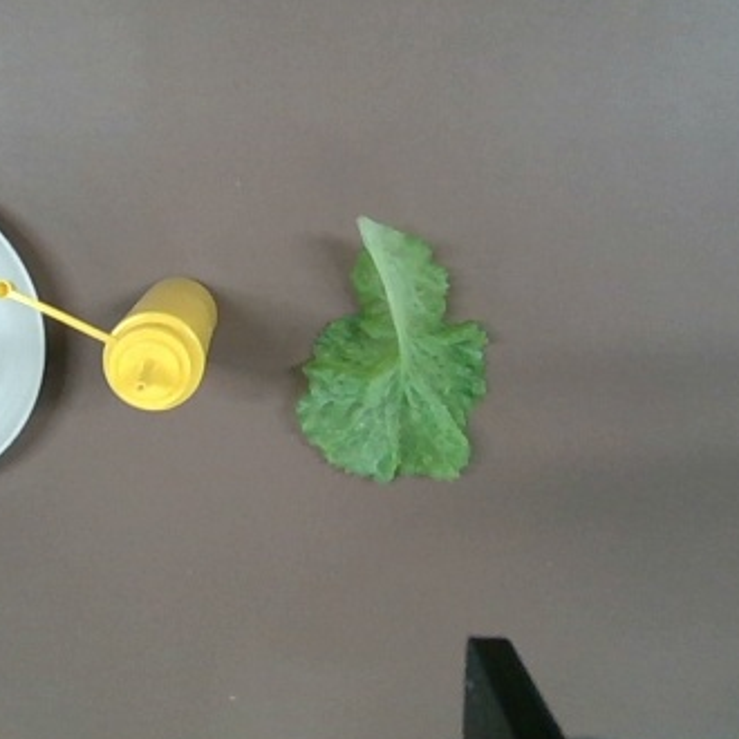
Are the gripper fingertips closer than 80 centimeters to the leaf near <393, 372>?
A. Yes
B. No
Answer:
A
